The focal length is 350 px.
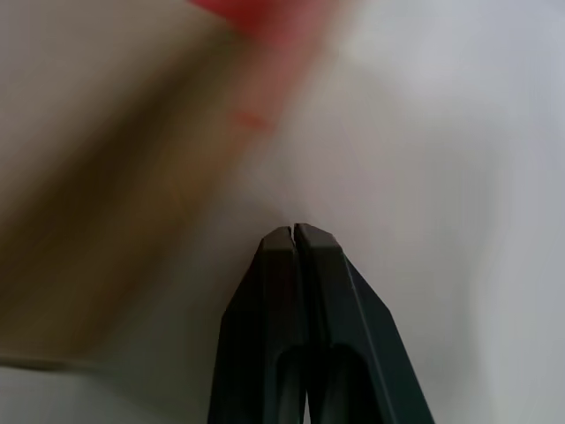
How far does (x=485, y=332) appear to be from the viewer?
0.11m

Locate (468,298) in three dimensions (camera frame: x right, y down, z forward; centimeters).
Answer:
(6.3, 2.9, 11.2)

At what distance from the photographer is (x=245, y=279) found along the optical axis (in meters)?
0.07

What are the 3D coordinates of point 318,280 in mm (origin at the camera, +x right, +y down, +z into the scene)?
(8, 13, 66)

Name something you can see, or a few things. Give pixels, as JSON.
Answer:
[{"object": "tape", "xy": [264, 18]}]

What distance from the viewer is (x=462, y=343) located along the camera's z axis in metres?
0.10

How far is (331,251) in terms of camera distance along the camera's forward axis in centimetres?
7.3

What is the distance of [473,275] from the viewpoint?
4.58 inches

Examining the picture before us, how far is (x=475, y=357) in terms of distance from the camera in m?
0.10

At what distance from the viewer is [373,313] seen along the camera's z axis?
0.06 meters

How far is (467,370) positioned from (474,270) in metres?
0.03

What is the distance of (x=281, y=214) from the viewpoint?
0.346 feet
